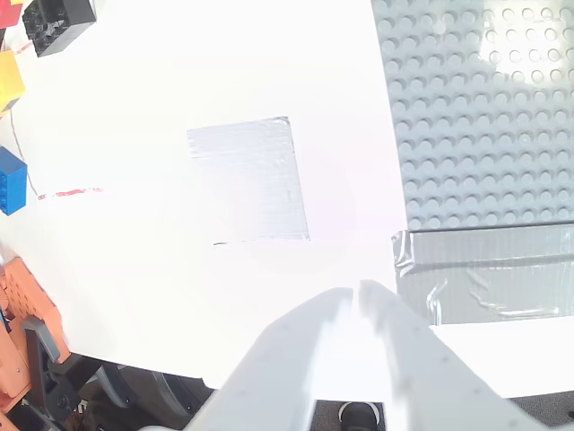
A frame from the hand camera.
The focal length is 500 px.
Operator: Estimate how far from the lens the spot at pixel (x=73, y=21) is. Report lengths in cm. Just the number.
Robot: 19.1
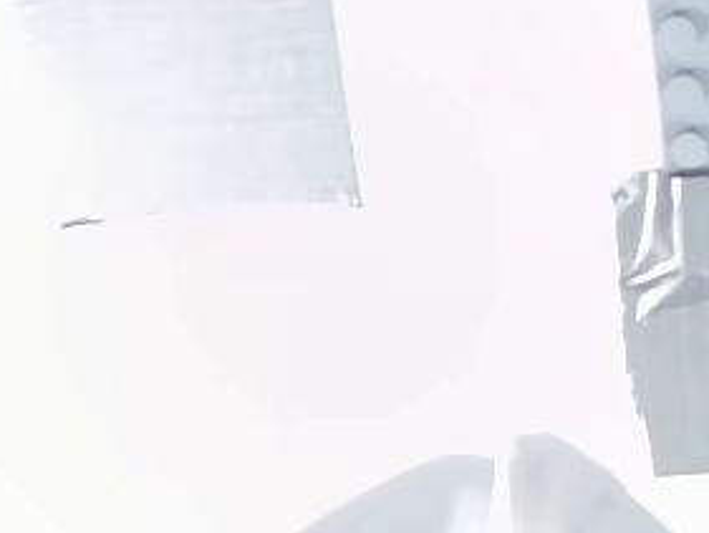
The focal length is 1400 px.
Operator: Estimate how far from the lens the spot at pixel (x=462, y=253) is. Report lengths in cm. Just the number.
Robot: 20.2
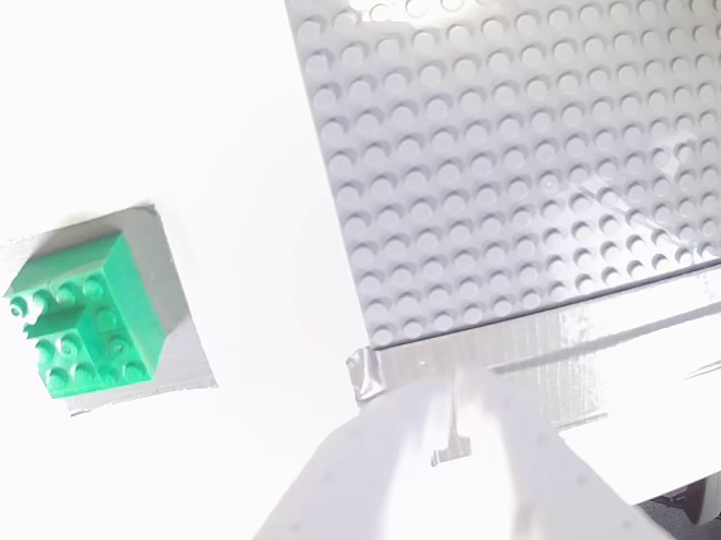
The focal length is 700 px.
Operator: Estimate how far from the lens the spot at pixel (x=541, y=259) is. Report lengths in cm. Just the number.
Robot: 17.8
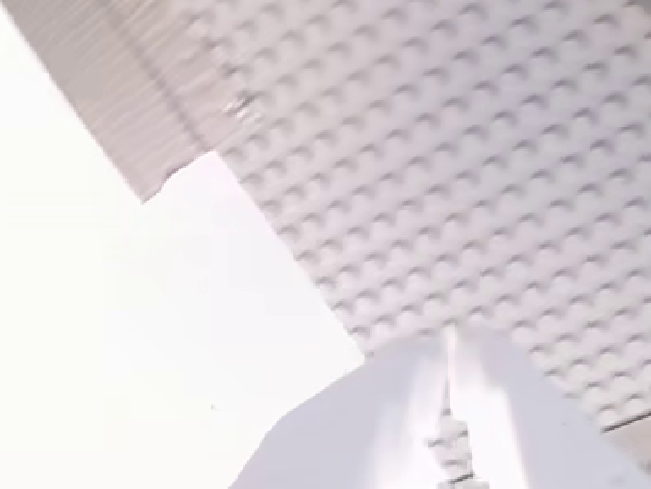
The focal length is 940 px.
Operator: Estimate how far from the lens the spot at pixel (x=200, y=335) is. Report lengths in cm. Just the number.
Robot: 26.5
